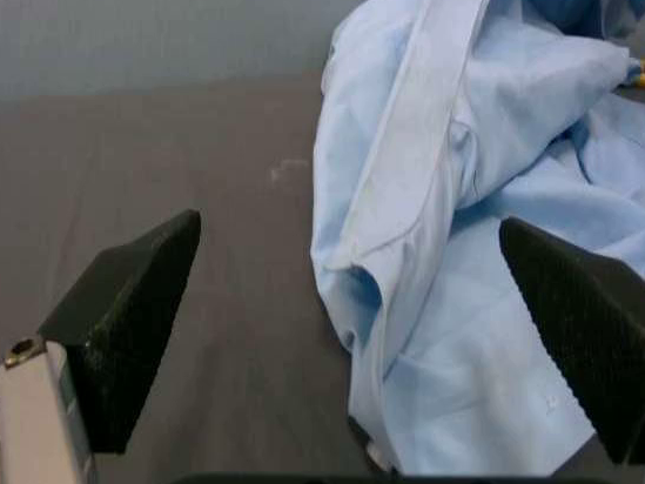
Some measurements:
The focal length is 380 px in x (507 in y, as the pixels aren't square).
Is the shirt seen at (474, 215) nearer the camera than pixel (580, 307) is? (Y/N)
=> N.
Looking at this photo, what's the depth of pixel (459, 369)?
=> 0.170 metres.
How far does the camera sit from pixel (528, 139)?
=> 0.246 metres.
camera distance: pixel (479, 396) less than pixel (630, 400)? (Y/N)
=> N.
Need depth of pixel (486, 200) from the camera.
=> 0.245 metres.
